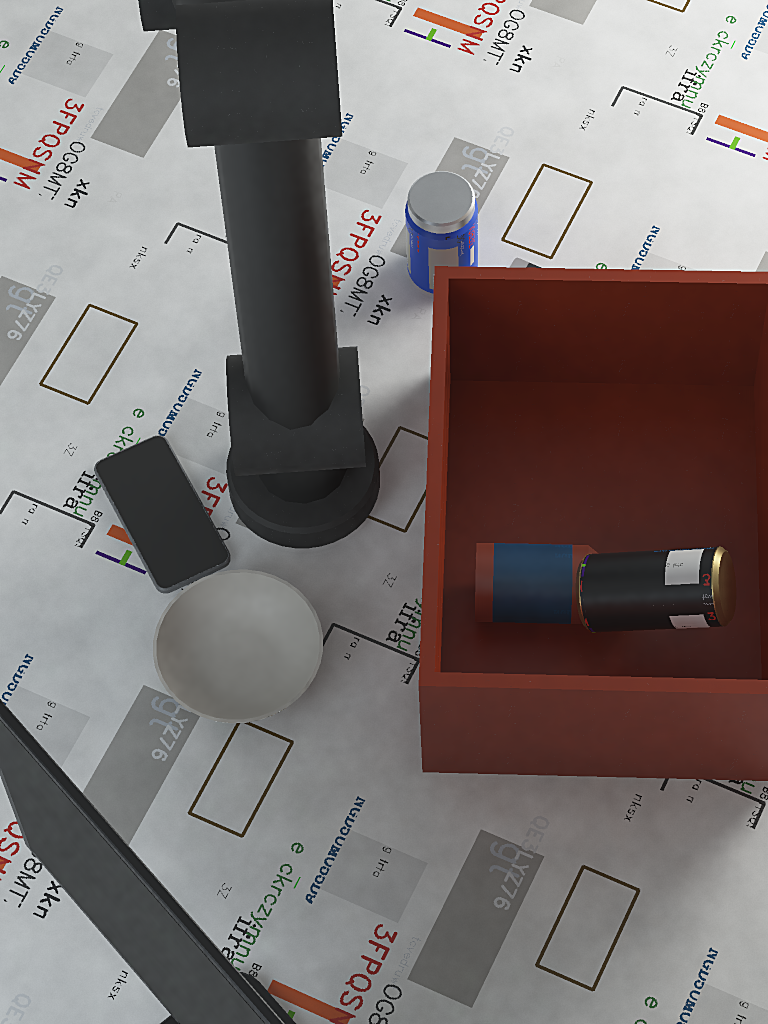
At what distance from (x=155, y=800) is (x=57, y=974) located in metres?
0.170

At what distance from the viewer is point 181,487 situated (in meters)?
2.518

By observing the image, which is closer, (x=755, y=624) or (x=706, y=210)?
(x=755, y=624)

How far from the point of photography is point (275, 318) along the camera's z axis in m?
2.231

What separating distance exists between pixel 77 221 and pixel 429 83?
0.369 metres

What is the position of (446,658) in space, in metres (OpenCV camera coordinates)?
(0.054, 0.126, 2.434)

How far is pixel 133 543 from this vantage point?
8.180 ft

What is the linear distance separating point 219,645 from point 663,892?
0.439 meters

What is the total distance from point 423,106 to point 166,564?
551 mm

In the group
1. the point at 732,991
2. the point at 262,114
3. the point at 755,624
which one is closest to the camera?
the point at 262,114

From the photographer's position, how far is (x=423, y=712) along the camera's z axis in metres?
2.281

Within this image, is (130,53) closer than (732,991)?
No

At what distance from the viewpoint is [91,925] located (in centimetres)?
232.8

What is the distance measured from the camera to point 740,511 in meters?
2.495

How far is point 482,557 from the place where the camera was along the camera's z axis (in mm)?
2404

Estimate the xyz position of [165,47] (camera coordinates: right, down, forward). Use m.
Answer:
(-0.215, -0.456, 2.769)

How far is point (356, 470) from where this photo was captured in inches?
98.04

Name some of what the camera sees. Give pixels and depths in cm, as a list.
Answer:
- can (656, 589): 231.4 cm
- bowl (238, 646): 244.4 cm
